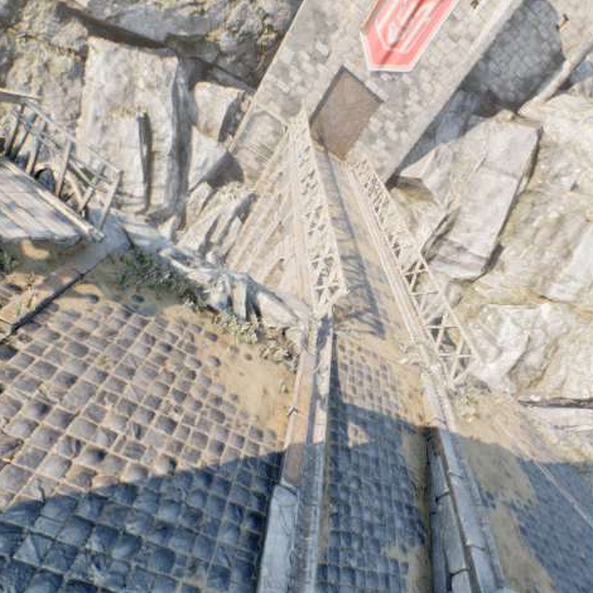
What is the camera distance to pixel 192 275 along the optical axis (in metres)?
7.74

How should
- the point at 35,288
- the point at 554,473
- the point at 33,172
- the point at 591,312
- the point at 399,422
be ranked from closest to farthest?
the point at 35,288
the point at 33,172
the point at 399,422
the point at 554,473
the point at 591,312

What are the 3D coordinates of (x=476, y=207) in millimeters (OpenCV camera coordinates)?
(11684, -5673, 25433)

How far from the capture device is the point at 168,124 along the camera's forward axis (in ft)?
72.9

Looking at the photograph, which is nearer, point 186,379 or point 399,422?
point 186,379

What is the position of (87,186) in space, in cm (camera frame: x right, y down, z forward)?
(-1064, -559, 2265)

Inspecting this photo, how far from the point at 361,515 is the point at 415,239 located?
2177cm

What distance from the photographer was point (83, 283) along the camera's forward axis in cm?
646

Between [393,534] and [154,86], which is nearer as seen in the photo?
[393,534]

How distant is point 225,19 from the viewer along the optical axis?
22005 millimetres

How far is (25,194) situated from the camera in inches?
234

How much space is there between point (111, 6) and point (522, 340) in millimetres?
26602

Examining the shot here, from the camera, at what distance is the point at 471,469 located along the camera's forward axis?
831 centimetres

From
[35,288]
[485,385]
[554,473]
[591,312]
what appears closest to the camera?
[35,288]

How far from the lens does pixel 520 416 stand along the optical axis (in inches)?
472

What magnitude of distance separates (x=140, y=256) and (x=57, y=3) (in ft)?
67.3

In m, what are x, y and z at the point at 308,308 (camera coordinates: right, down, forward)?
(0.31, 0.30, 9.11)

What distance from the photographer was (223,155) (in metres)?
24.1

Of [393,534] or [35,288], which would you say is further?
[393,534]

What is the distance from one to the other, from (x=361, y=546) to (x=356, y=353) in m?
4.12

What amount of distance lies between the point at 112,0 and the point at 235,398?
70.7 ft

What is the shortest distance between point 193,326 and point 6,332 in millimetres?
2538

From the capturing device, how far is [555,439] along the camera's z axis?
39.1ft
